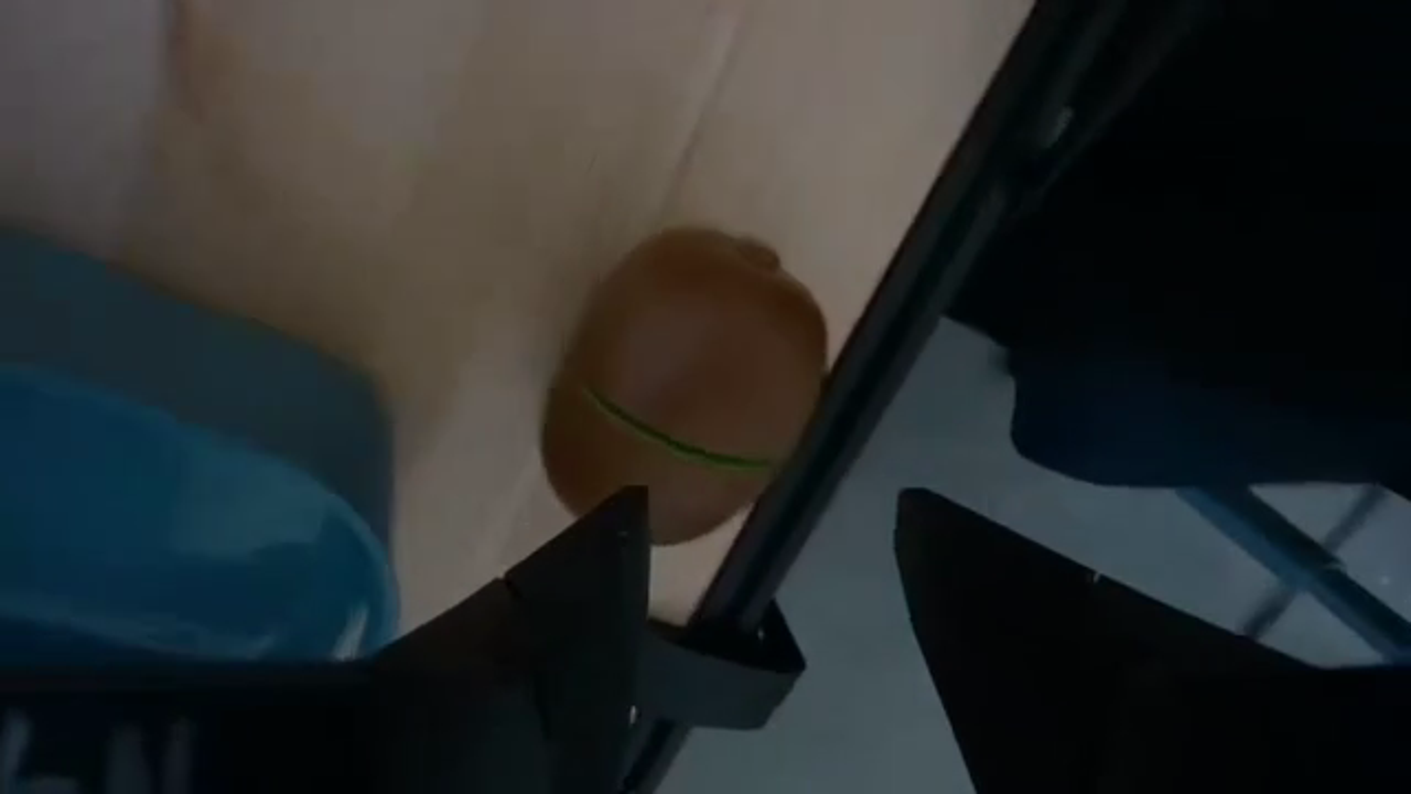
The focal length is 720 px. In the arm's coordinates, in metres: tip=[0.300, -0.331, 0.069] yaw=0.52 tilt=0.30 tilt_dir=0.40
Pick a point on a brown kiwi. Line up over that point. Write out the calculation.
Brown kiwi: pixel (673, 320)
Spot straight below the gripper: (668, 379)
Offset right in the image ≈ -0.005 m
Offset up in the image ≈ 0.023 m
Image right, in the arm's axes = (cos(yaw), sin(yaw)) = (cos(0.52), sin(0.52)) = (0.868, 0.497)
Image up, in the arm's axes = (-sin(yaw), cos(yaw)) = (-0.497, 0.868)
Move = offset right × image right + offset up × image up = -0.005 × (0.868, 0.497) + 0.023 × (-0.497, 0.868) = (-0.016, 0.017) m
Target = tip + move = (0.300, -0.331) + (-0.016, 0.017) = (0.284, -0.314) m
Length of the move = √((-0.016)² + 0.017²) = 0.023 m
Lined up before moving (within 0.02 m)? 0.023 ≥ 0.02, so no
